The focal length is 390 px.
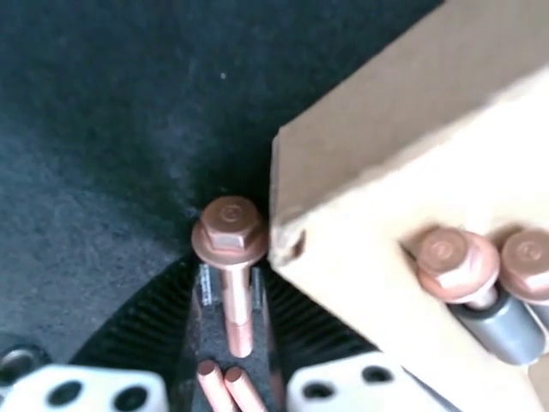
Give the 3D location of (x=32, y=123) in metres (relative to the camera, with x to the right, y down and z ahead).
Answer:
(-0.061, -0.020, 0.102)

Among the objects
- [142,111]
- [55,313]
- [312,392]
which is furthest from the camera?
[55,313]

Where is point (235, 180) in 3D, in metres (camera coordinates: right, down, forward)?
(-0.008, -0.005, 0.109)

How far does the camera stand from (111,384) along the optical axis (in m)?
0.073

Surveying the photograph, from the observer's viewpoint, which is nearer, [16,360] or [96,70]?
[96,70]

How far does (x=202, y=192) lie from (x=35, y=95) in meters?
0.048

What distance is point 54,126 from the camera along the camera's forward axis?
102 millimetres

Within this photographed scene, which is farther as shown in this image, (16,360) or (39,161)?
(16,360)

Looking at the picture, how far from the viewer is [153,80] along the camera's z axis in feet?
0.312

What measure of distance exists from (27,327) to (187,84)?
0.382ft

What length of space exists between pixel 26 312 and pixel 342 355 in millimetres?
120

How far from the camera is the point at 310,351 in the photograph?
0.275ft

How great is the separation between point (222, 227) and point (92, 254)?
0.052m

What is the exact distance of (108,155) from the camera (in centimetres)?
10.6

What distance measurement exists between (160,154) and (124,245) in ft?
0.116

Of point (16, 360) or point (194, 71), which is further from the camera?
point (16, 360)

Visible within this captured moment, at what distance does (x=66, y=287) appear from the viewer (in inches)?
5.30

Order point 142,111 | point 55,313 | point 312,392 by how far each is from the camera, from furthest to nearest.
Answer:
point 55,313 → point 142,111 → point 312,392

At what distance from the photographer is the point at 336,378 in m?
0.076

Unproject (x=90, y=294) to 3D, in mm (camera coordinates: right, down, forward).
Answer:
(-61, 33, 136)

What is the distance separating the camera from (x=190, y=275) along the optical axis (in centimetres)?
10.7

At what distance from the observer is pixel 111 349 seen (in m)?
0.083
